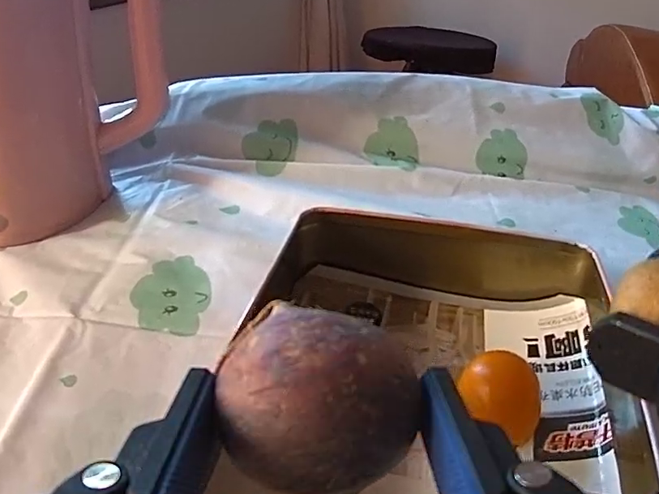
Operator: What does the brown fruit at 315,393 measure across? Tell me briefly.
Robot: Around 0.044 metres across.
Operator: Along the viewing direction, how far away is the pink kettle? Tell me briefly.
Robot: I'd estimate 0.277 metres.
Operator: Say the depth of the brown fruit at 315,393. Tell me briefly.
Robot: It's 0.096 metres away.
